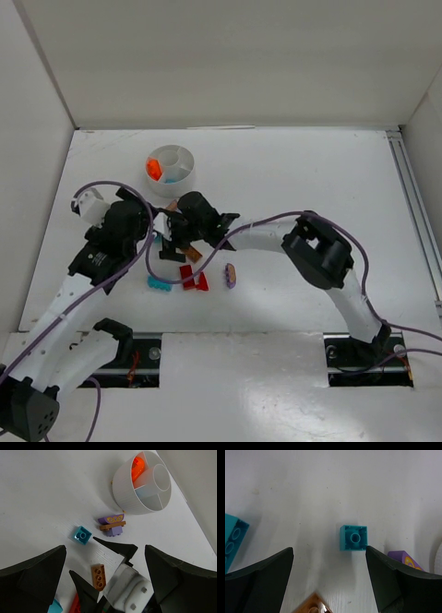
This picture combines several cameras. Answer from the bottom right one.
> What's the distance between the long teal brick near <233, 540> and the surface at <370, 537>, in cm? No need to be exact. Write numbers in words.
Seventeen centimetres
> Tell me how far into the scene the long teal brick near <233, 540> sits, measured from the camera. I need it in cm. No need to be exact. Write numbers in words.
Fourteen centimetres
> From the camera's point of view, which is nearer: the surface at <288, 594> or the surface at <370, 537>?
The surface at <288, 594>
> Depth of the brown-orange brick near <314, 604> from the viewer, in cm? No need to be exact. Write numbers in words.
Sixteen centimetres
> Tell me how far into the scene the surface at <430, 597> sits, measured from the camera. I need it in cm. No need to be exact. Write numbers in words.
Five centimetres
> how far away is the brown-orange brick near <314, 604> from the surface at <288, 594>
I need it in cm. No need to be exact. Write numbers in words.
Three centimetres
> Depth of the surface at <275, 476> from the viewer, in cm? No need to be exact. Write numbers in words.
Eighteen centimetres
